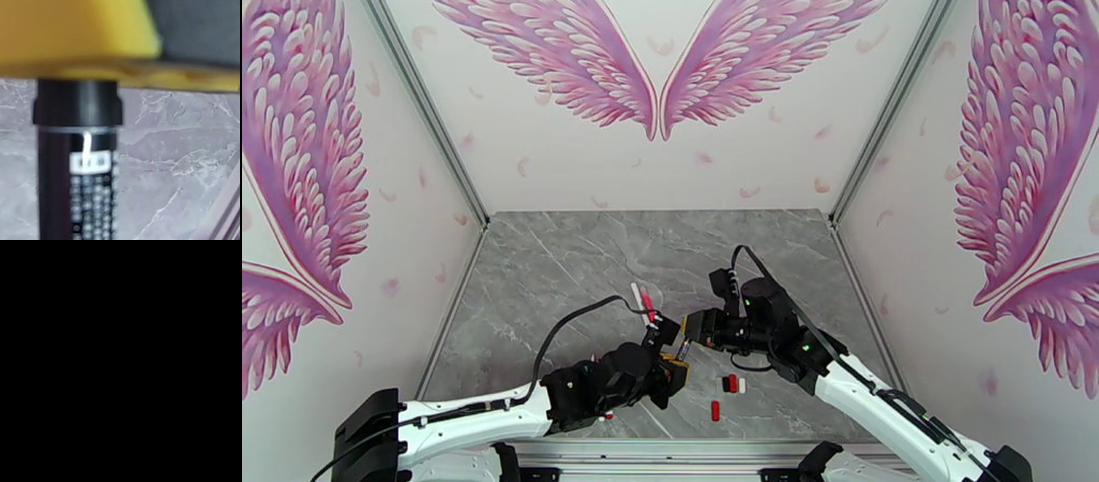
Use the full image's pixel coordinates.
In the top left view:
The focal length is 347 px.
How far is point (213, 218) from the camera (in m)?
0.339
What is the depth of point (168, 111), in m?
0.390
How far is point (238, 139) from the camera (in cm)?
42.0
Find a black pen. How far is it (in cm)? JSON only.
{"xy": [78, 229], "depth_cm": 5.5}
